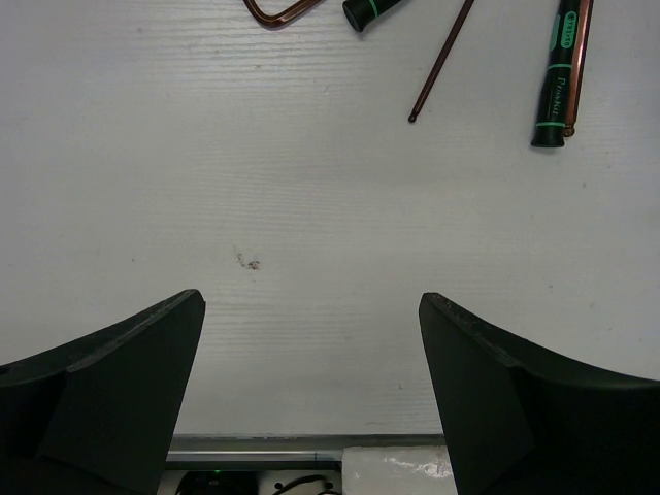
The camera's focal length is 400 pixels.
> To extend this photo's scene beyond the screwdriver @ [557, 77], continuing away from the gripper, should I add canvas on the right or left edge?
right
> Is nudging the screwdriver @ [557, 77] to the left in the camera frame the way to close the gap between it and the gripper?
yes
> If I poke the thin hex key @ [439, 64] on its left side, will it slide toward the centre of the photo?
no
